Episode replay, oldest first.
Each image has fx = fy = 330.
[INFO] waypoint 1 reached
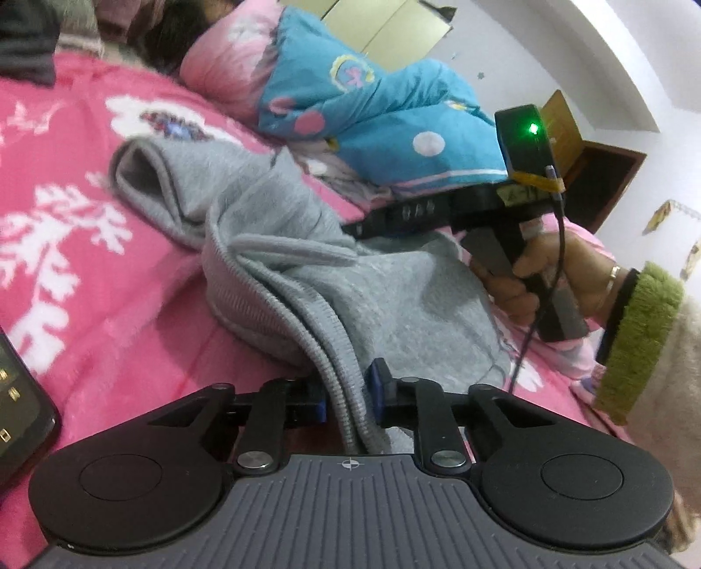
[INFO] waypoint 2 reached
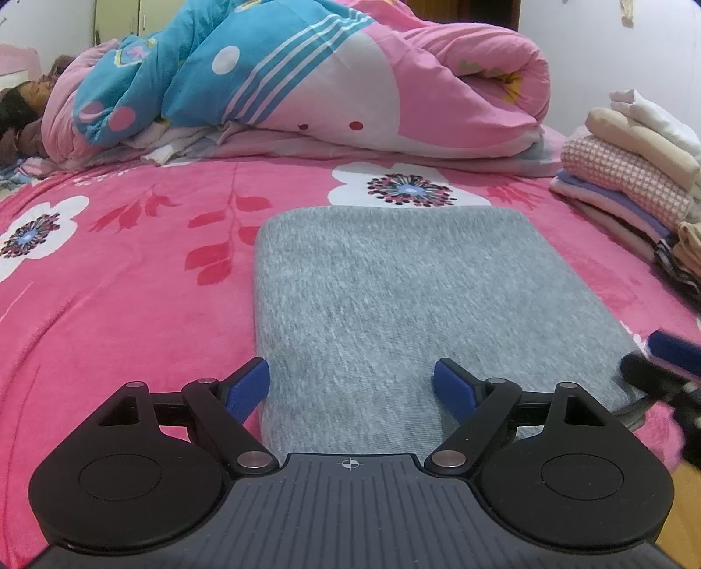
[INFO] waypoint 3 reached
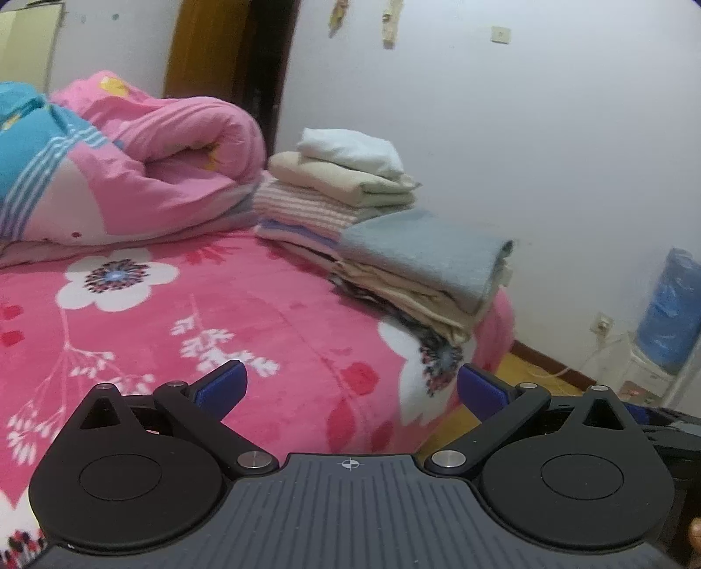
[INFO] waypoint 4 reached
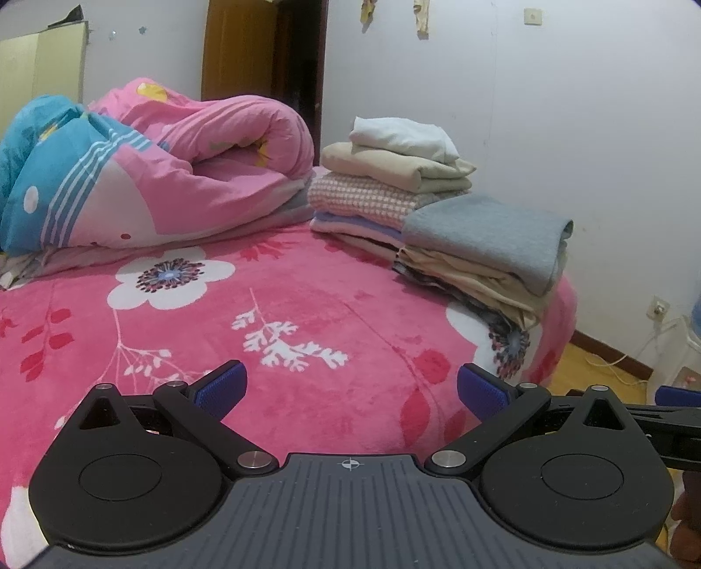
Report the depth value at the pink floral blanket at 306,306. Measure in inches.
18.4 in
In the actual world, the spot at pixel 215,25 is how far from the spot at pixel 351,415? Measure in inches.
111.2 in
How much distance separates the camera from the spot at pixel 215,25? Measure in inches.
69.8 in
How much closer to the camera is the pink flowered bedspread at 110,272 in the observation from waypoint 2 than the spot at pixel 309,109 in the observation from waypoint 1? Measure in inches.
12.8 in
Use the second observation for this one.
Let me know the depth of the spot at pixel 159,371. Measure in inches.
7.3 in
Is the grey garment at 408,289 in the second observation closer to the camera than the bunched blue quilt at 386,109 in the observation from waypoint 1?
yes
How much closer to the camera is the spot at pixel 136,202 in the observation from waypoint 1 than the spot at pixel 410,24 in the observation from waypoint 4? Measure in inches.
47.4 in
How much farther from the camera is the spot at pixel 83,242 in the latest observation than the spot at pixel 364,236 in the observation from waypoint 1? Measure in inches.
11.3 in
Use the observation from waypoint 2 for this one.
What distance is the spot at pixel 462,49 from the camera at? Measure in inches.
18.8 in
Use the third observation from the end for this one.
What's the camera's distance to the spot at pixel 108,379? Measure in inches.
6.7 in
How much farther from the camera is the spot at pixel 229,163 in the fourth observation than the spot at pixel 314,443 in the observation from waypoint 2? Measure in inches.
23.2 in
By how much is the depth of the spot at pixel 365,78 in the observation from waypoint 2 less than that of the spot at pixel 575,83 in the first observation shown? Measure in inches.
63.8 in
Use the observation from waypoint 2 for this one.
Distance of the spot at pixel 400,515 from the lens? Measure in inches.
1.8 in
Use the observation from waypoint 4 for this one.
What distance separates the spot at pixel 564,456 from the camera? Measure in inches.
2.1 in
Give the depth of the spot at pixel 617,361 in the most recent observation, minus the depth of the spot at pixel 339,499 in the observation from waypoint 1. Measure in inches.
40.1 in
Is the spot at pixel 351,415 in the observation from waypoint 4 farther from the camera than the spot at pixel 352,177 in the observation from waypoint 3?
no
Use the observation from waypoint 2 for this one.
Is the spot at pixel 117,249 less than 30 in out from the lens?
yes
